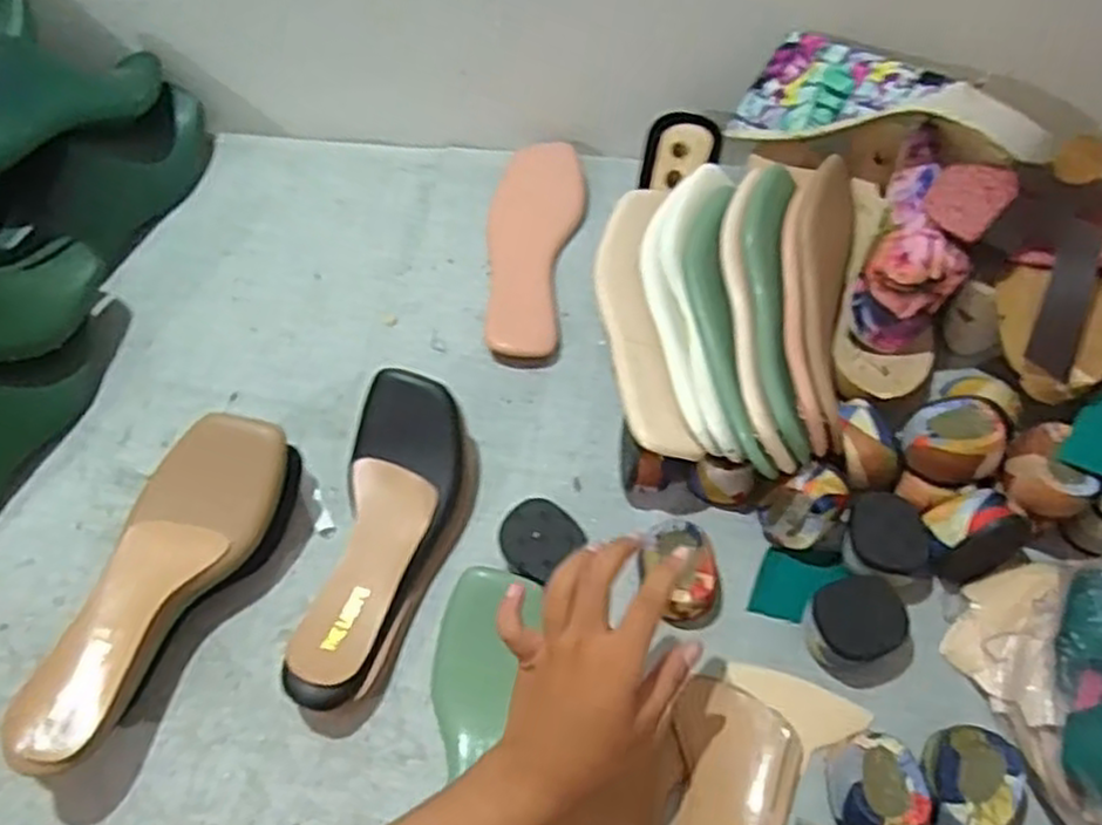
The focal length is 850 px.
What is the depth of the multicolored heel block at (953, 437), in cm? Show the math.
Edges: (898, 442), (1008, 442)
Real size ≈ 7.4 cm
Size in the image = 1008 - 898 = 110 px
Depth = focal length * real size / size in the image = 850 * 7.4 / 110 = 57.2 cm
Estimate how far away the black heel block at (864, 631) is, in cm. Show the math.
Edges: (857, 574), (857, 688)
Real size ≈ 7.3 cm
Size in the image = 688 - 574 = 114 px
Depth = focal length * real size / size in the image = 850 * 7.3 / 114 = 54.4 cm
